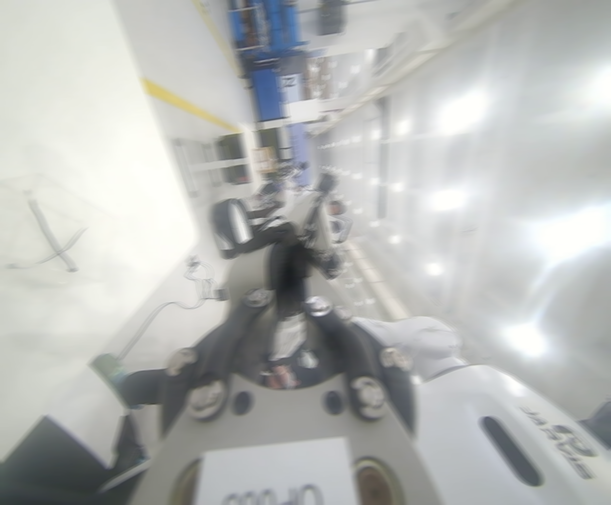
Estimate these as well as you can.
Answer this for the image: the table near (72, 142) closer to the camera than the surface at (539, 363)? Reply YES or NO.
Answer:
YES
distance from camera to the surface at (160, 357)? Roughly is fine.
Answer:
132 centimetres
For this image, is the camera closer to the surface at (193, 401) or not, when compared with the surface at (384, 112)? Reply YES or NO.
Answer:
YES
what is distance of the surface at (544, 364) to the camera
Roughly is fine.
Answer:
299 centimetres
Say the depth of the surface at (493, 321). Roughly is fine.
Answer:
355 centimetres
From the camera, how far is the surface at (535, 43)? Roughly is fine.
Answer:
295 centimetres
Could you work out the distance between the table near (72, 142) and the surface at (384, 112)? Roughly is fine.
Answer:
678 centimetres
